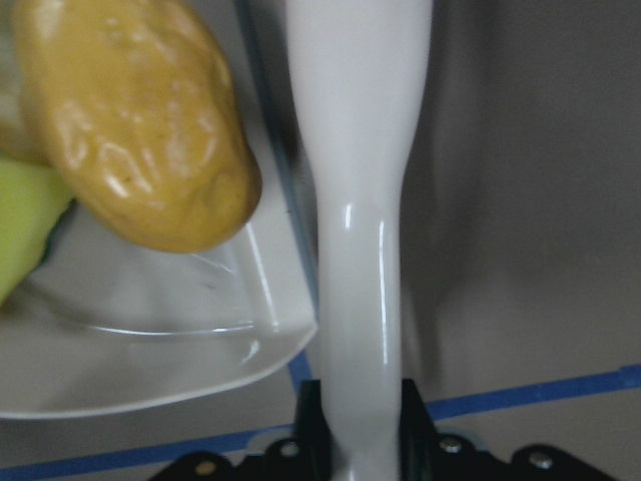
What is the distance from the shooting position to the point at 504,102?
176 mm

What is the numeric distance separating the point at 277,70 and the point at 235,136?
0.176ft

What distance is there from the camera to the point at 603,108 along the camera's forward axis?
0.174 meters

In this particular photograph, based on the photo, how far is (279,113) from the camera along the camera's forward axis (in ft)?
0.602

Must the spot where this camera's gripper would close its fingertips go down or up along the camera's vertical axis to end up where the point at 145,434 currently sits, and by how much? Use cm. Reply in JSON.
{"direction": "down", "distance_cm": 3.8}

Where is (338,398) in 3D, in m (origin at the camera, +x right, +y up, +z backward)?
(0.003, -0.046, -0.134)

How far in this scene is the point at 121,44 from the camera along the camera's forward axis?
0.412 feet

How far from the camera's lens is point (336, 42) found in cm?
12.8

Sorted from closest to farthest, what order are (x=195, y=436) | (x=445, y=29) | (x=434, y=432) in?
(x=434, y=432) → (x=445, y=29) → (x=195, y=436)

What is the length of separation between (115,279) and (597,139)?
20.9 cm

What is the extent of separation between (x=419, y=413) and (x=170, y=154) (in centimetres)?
10.2

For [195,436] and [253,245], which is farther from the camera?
[195,436]

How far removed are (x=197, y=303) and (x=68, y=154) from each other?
94 mm

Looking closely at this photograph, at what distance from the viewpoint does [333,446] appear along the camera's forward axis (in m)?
0.133

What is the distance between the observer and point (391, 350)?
0.133 m

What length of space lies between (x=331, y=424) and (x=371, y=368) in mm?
20

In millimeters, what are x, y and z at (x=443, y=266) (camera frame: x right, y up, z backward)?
(49, -12, -195)

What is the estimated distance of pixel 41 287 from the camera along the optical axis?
0.693 feet

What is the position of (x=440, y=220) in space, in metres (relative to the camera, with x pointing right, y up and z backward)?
(0.046, 0.007, -0.190)

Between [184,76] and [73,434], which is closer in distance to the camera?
[184,76]

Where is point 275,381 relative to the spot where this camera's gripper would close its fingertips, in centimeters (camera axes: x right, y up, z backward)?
(-3.5, -0.8, -5.8)

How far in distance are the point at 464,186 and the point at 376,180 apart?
67mm

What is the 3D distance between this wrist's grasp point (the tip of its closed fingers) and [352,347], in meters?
0.039

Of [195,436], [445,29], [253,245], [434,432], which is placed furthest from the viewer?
[195,436]

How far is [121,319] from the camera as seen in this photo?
21.3cm

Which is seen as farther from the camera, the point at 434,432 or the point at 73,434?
the point at 73,434

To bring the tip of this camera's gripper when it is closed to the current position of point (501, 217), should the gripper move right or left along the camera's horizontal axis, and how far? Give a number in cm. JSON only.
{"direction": "right", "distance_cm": 6.0}
